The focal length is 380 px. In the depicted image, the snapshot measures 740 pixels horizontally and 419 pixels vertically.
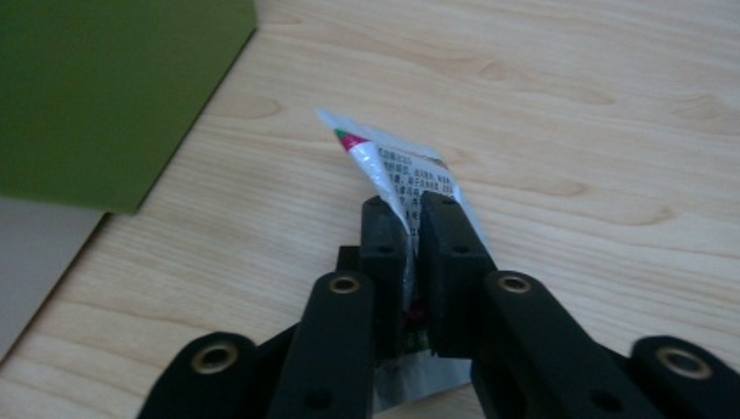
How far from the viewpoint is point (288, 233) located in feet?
0.453

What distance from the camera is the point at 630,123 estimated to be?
17.4cm

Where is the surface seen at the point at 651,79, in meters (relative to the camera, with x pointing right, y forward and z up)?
(0.144, 0.191, 0.067)

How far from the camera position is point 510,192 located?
151mm

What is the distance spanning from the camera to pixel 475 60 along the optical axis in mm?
192

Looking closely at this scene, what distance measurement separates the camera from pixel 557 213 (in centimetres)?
14.7

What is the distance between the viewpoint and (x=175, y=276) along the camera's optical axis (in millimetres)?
128

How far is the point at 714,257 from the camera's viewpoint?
0.140 metres

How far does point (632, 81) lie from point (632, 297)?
0.119 meters

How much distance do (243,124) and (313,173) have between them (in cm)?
4.1

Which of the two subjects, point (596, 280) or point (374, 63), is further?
point (374, 63)

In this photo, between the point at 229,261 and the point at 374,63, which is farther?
the point at 374,63

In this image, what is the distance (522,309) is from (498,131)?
0.119 metres

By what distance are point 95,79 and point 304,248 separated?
8.1 centimetres

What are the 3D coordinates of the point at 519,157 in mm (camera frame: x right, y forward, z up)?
(64, 161, 22)

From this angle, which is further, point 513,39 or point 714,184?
point 513,39

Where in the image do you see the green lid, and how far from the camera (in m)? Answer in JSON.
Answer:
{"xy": [107, 96], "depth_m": 0.115}

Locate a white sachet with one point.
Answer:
(393, 166)

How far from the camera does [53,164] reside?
0.338ft
